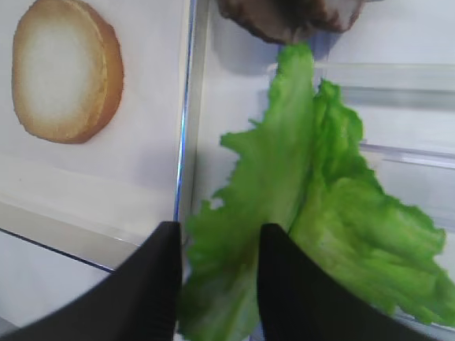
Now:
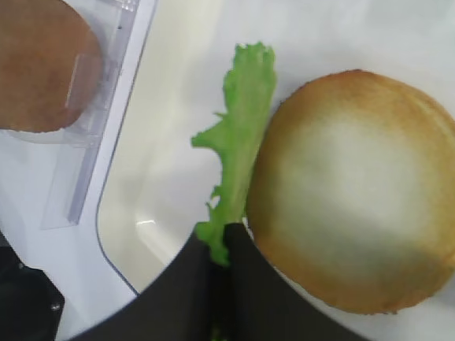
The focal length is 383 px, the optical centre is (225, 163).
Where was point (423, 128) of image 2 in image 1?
[72, 13]
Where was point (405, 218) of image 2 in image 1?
[80, 65]
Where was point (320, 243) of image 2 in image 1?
[53, 106]
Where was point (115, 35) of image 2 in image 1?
out of view
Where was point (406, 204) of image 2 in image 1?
[78, 57]
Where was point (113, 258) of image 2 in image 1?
out of view
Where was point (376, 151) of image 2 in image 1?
[59, 36]
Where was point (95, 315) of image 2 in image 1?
out of view
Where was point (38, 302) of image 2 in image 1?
out of view
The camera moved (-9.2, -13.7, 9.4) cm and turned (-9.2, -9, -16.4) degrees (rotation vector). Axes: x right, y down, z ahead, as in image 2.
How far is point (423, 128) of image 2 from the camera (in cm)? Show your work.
Match in image 1: (72, 13)
Lens distortion: small
With the camera's turn undone = (72, 13) rotated by (9.2, 9, 16.4) degrees = (186, -86)
Disparity in x = 186 - 423 = -237 px
Pixels from centre = 186 - 225 = -39 px
Depth = (focal length × move right - pixels from centre × move ahead) / disparity = (383 × (-9.2) - (-39) × 9.4) / (-237) = (-3523.6 - (-366.6)) / (-237) = -3157 / (-237) = 13.3 cm
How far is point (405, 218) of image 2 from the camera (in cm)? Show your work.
Match in image 1: (80, 65)
Lens distortion: small
With the camera's turn undone = (80, 65) rotated by (9.2, 9, 16.4) degrees = (180, -28)
Disparity in y = -28 - 218 = -246 px
Pixels from centre = -28 - 163 = -191 px
Depth = (focal length × move down - pixels from centre × move ahead) / disparity = (383 × (-13.7) - (-191) × 9.4) / (-246) = (-5247.1 - (-1795.4)) / (-246) = -3451.7 / (-246) = 14.0 cm
